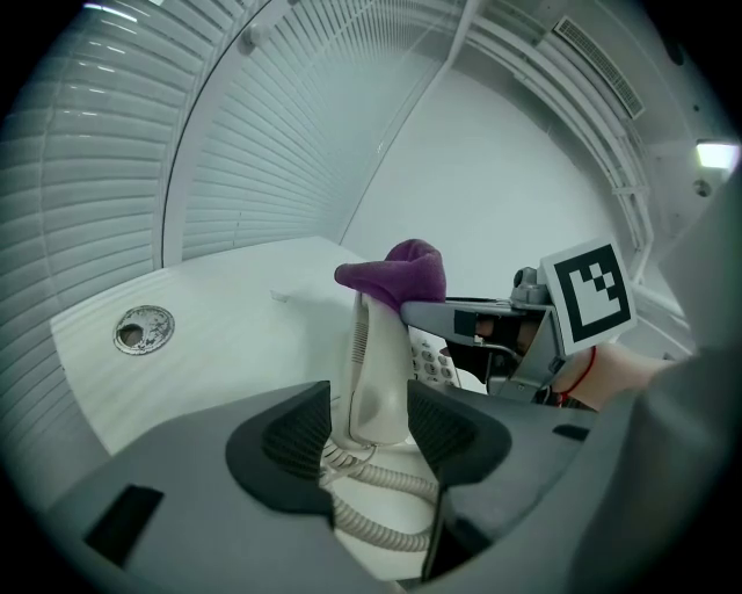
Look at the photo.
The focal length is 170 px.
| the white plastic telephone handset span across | 2.3 in. |
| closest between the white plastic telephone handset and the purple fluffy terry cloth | The white plastic telephone handset. |
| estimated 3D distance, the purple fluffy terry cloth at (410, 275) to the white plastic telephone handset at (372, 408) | 4.7 in. |
